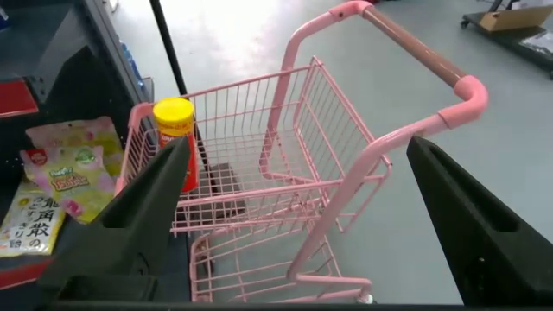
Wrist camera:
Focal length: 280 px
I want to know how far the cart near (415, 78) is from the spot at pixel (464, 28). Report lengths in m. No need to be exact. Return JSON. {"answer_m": 1.00}
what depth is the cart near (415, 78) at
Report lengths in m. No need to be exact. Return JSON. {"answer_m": 2.08}
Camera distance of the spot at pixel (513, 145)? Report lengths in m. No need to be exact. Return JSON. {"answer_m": 1.59}
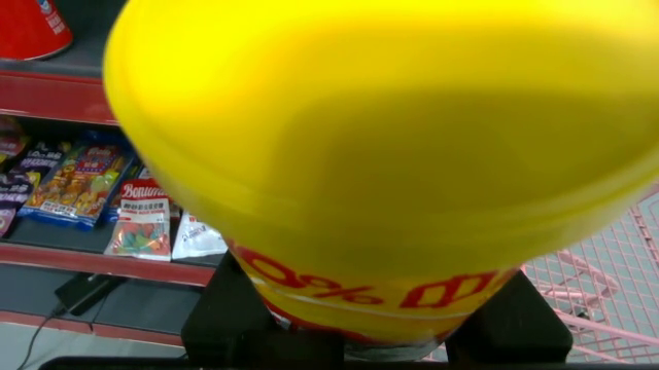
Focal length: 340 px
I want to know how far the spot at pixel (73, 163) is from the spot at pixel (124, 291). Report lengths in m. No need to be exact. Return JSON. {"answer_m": 0.45}
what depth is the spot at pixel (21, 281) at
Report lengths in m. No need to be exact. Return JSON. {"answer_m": 0.99}
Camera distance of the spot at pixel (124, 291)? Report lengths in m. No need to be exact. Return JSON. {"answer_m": 0.99}
